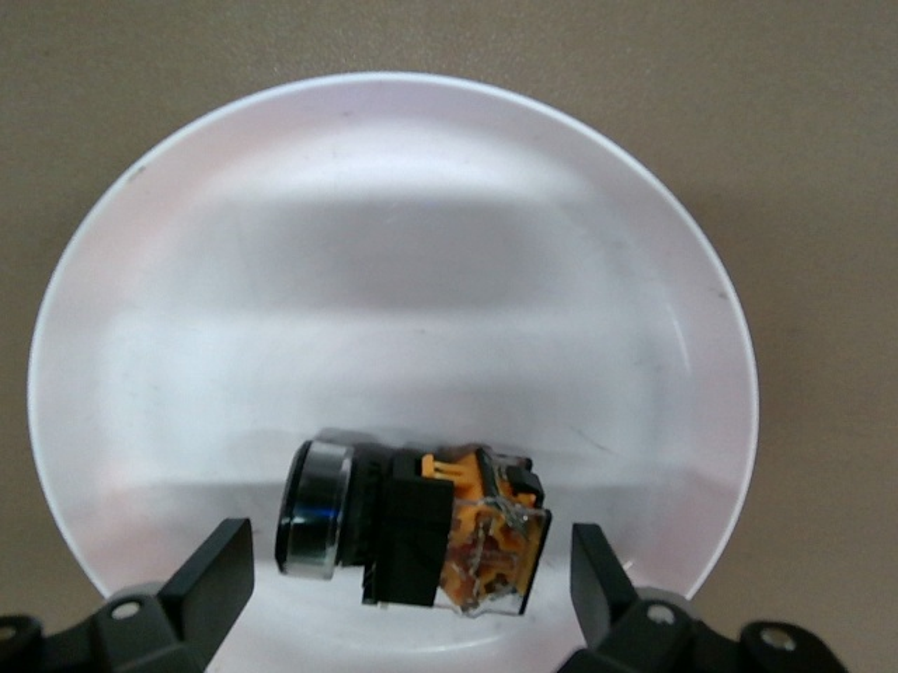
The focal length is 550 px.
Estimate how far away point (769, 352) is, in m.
0.15
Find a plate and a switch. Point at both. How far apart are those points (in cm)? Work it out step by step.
Plate: at (393, 268), depth ≈ 14.4 cm
Switch: at (416, 526), depth ≈ 13.6 cm
Gap in the image plane ≈ 6.6 cm
Depth gap = 14.4 − 13.6 = 0.8 cm
Total distance = √(gap in the image plane² + depth gap²) = √(6.6² + 0.8²) = 6.6 cm
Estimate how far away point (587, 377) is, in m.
0.15
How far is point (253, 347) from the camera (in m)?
0.15
